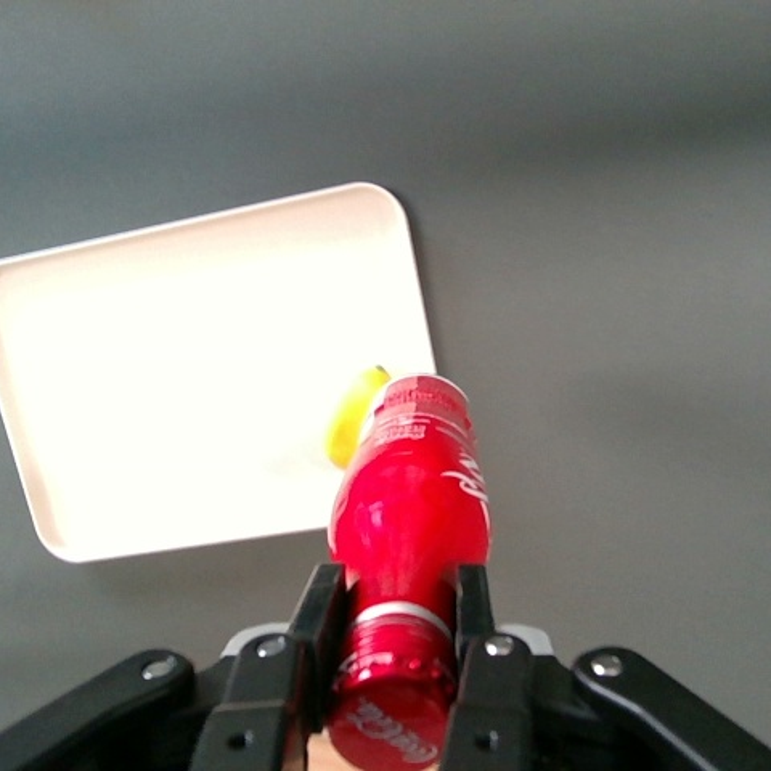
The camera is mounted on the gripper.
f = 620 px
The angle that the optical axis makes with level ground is 77 degrees.
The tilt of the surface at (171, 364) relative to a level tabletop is 0 degrees.
